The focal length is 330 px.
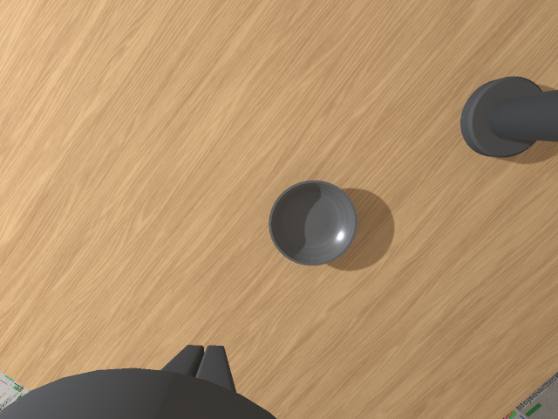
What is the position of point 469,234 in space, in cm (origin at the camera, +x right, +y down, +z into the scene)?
(24.6, 3.2, 43.1)

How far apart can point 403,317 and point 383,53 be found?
33.8 centimetres

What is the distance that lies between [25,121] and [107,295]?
0.24 meters

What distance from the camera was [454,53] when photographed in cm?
38.3

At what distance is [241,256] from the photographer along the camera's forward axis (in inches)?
17.26

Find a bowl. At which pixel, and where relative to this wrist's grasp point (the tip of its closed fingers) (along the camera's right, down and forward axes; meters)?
(313, 223), offset (0.070, -0.035, 0.304)

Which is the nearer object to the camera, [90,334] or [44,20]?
[44,20]

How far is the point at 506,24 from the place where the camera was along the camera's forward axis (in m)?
0.38

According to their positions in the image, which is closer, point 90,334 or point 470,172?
point 470,172

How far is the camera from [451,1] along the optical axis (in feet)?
1.22

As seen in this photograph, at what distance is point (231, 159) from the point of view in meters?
0.41

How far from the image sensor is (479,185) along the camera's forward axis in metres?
0.42

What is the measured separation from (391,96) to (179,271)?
1.130ft

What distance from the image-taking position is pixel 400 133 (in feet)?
1.32

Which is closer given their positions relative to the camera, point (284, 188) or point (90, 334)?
point (284, 188)

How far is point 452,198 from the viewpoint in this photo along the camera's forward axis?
0.42 m

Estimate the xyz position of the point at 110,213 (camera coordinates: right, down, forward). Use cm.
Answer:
(-21.5, 0.5, 42.6)

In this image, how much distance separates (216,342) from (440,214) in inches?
13.64
